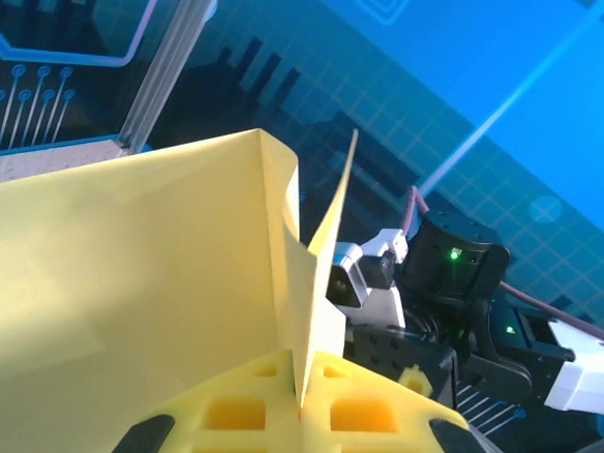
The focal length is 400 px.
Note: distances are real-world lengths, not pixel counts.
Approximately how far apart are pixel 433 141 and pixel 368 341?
457 mm

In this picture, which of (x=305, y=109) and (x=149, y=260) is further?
(x=305, y=109)

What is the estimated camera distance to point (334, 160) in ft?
2.318

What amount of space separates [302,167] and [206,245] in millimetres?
592

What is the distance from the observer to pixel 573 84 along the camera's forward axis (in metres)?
0.556

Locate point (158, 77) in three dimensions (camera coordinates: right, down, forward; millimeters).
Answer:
(-268, -280, 745)

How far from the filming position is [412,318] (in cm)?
31.2

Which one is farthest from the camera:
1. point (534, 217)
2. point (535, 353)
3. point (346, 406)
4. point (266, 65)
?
point (266, 65)

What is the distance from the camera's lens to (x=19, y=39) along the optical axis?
1.628ft

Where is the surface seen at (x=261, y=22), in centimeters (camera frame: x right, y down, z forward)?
(-6.9, -34.7, 67.8)

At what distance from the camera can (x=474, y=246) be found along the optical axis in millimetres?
305

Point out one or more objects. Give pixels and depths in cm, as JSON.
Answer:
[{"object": "paper plane", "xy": [120, 288], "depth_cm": 14.1}]

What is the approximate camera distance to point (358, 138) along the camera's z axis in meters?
0.681

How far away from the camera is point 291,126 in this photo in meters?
0.715

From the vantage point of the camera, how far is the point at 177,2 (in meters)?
0.673

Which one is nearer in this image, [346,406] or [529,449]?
[346,406]

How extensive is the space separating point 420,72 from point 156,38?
17.81 inches

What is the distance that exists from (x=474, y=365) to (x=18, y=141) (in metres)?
0.680
